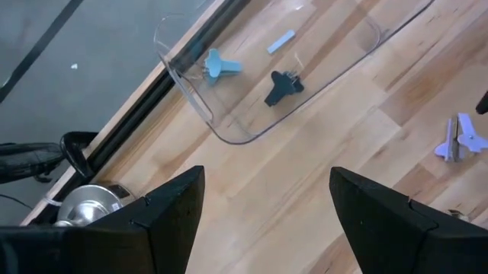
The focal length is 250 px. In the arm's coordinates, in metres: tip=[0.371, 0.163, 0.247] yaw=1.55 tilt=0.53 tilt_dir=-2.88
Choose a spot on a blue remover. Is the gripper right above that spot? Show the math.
Blue remover: at (221, 64)
Where the gripper would land: (282, 180)
Offset right in the picture ≈ -0.075 m
Offset up in the picture ≈ 0.153 m
Picture right, in the arm's axes = (cos(yaw), sin(yaw)) = (cos(1.55), sin(1.55)) = (0.021, 1.000)
Picture up, in the arm's axes = (-sin(yaw), cos(yaw)) = (-1.000, 0.021)
Move = offset right · picture right + offset up · picture up = -0.075 · (0.021, 1.000) + 0.153 · (-1.000, 0.021) = (-0.155, -0.072) m
Target = tip + move = (0.371, 0.163) + (-0.155, -0.072) = (0.216, 0.091) m
Length of the move = √((-0.155)² + (-0.072)²) = 0.171 m
Lined up (within 0.02 m)? 0.171 ≥ 0.02, so no
